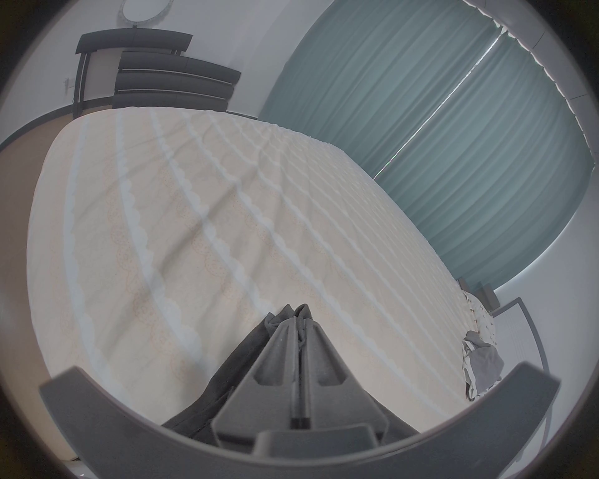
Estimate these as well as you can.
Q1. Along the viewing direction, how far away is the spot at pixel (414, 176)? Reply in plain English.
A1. I'd estimate 115.4 cm.

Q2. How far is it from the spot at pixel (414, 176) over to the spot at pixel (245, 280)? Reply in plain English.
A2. Around 155.9 cm.

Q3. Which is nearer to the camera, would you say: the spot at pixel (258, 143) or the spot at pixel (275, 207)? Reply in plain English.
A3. The spot at pixel (275, 207) is in front.

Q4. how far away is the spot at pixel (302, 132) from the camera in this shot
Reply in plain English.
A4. I'd estimate 157.9 cm.

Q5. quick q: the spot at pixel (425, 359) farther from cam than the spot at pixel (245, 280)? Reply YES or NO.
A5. YES.

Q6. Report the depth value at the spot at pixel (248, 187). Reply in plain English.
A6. The spot at pixel (248, 187) sits about 25.1 cm away.

